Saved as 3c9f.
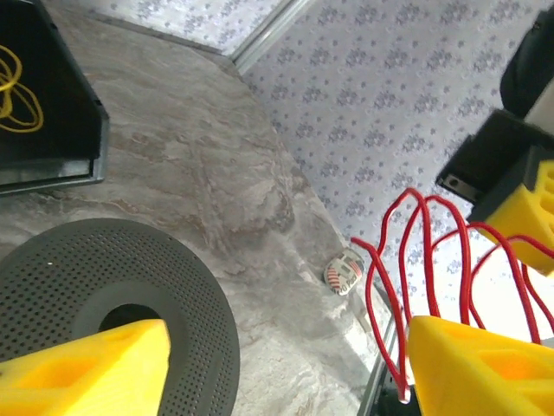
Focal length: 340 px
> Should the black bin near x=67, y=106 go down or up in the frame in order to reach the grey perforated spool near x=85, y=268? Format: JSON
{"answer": "down"}
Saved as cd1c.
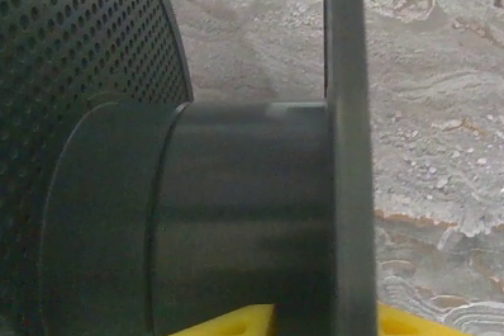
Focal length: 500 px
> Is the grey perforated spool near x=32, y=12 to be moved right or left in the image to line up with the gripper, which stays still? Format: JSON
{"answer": "right"}
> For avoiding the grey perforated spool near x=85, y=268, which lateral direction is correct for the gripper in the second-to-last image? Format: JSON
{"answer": "right"}
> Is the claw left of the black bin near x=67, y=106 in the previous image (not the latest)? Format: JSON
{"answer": false}
